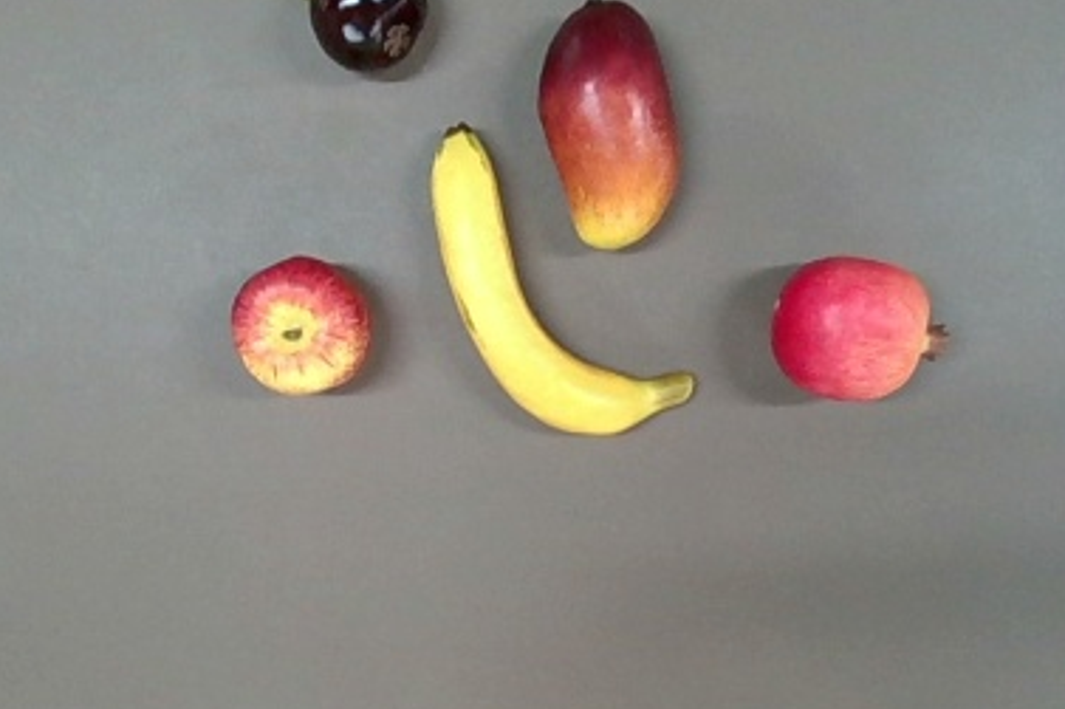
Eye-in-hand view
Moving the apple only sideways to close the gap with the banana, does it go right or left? right
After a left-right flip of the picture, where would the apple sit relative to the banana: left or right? right
